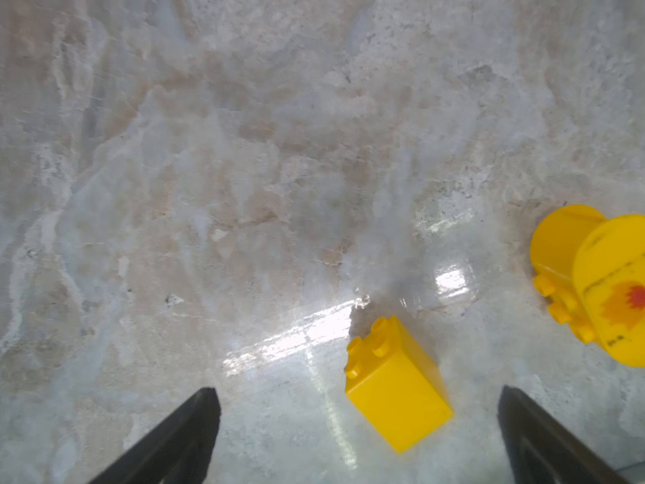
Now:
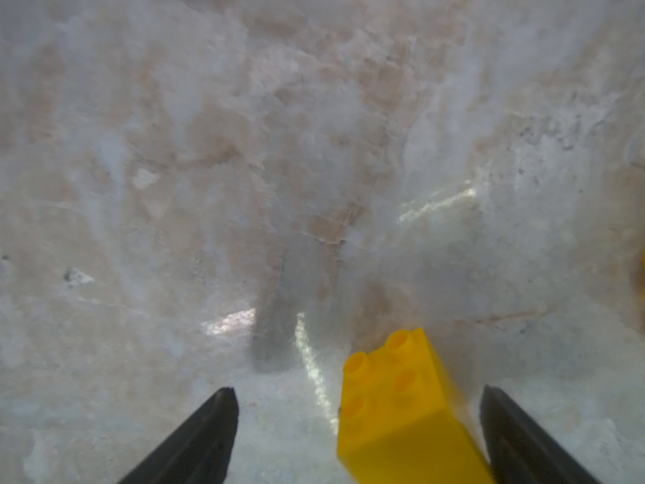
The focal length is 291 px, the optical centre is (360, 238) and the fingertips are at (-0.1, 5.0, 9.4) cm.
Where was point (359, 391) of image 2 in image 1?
[355, 358]
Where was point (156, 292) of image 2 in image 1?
[223, 306]
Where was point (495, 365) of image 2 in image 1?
[449, 340]
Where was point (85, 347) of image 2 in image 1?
[174, 348]
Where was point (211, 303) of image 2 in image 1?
[258, 310]
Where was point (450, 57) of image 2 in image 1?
[392, 154]
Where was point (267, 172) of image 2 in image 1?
[292, 225]
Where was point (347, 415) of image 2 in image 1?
[348, 372]
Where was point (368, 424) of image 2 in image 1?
[360, 371]
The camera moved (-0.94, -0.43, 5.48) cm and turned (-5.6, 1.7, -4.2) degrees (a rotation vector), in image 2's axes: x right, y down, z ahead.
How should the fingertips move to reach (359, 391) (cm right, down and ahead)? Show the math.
In image 1: (355, 358)
Lens distortion: small
Corrected for the turn = (355, 358) rotated by (5.6, -1.7, 4.2) degrees = (339, 325)
Parallax in y = 325 − 391 = -66 px
Pixels from centre = 325 − 238 = 87 px
Depth = (focal length × move down − pixels from centre × move ahead) / parallax = (291 × (-0.43) − 87 × 5.48) / (-66) = (-125.13 − 476.76) / (-66) = -601.89 / (-66) = 9.1 cm
Right of the camera ≈ 0.0 cm
Down from the camera ≈ 4.5 cm
From the fingertips = (right, down, depth) − fingertips = (0.0, 4.5, 9.1) − (-0.1, 5.0, 9.4) = (0.1, -0.5, -0.3) cm
Would closing now pinch that exact spot? yes
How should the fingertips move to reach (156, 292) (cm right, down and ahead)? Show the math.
In image 1: (223, 306)
Lens distortion: small
Corrected for the turn = (223, 306) rotated by (5.6, -1.7, 4.2) degrees = (211, 267)
Parallax in x = 211 − 156 = 55 px
Pixels from centre = 211 − 360 = -149 px
Depth = (focal length × move right − pixels from centre × move ahead) / parallax = (291 × (-0.94) − (-149) × 5.48) / 55 = (-273.54 − (-816.52)) / 55 = 542.98 / 55 = 9.9 cm
Right of the camera = (x − centre x) × depth / focal length = (156 − 360) × 9.9 / 291 = -6.9 cm
Down from the camera = (y − centre y) × depth / focal length = (292 − 238) × 9.9 / 291 = 1.8 cm
From the fingertips = (right, down, depth) − fingertips = (-6.9, 1.8, 9.9) − (-0.1, 5.0, 9.4) = (-6.8, -3.2, 0.5) cm
Would closing now pinch that exact spot? no
